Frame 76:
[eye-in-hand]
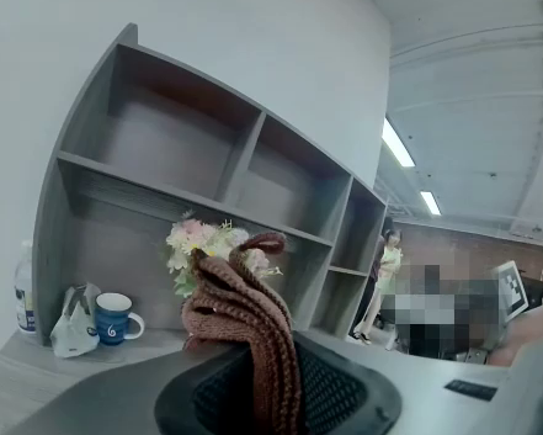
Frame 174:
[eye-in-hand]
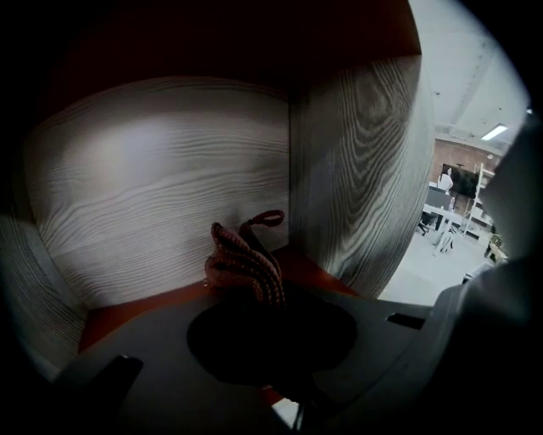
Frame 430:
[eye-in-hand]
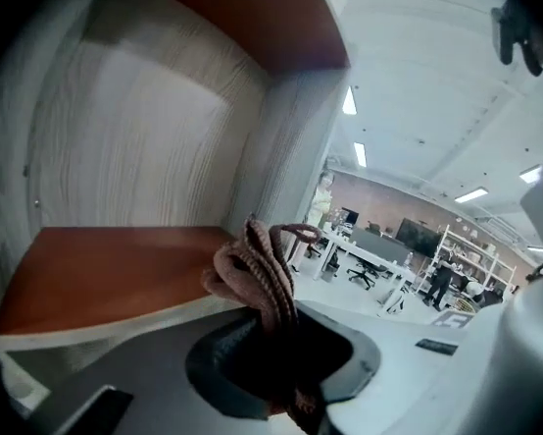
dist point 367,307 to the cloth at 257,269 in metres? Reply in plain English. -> I get 2.602 m.
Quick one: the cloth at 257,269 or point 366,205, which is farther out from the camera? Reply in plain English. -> Point 366,205, it's more distant.
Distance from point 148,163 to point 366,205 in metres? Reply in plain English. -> roughly 4.928 m
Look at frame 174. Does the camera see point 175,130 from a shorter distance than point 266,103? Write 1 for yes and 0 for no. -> 1
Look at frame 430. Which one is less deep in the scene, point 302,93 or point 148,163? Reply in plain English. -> Point 148,163 is nearer the lens.
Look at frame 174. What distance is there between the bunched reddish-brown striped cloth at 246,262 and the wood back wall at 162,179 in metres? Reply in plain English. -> The distance is about 0.096 m.
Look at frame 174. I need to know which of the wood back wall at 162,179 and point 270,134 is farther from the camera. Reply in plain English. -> Point 270,134 is the more distant one.
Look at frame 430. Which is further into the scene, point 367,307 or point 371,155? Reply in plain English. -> Point 371,155 is deeper.
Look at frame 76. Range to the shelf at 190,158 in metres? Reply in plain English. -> Depth: 0.417 m.
